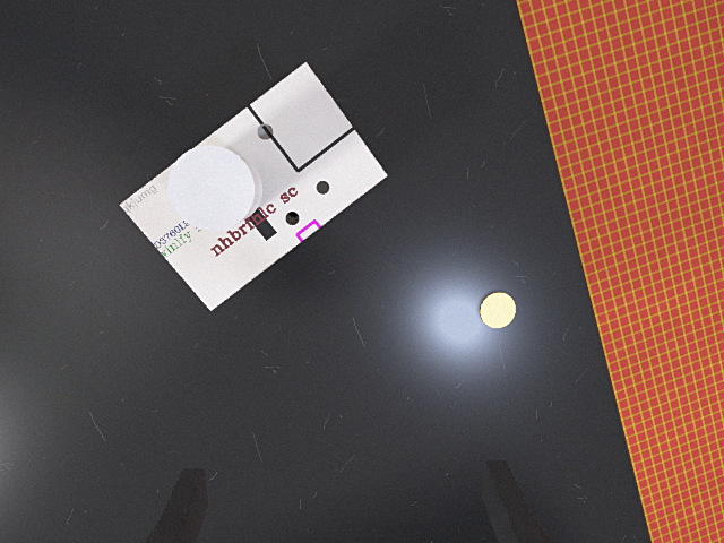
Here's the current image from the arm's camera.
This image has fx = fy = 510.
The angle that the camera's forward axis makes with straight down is 12 deg.
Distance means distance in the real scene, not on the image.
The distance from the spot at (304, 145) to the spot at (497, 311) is 165 mm.
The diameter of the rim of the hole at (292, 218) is 6 mm.
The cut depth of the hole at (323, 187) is 11 mm.
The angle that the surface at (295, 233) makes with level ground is 0 deg.
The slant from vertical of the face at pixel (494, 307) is 90 deg.
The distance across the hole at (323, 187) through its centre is 6 mm.
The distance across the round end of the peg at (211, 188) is 30 mm.
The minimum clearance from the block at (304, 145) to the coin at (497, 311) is 104 mm.
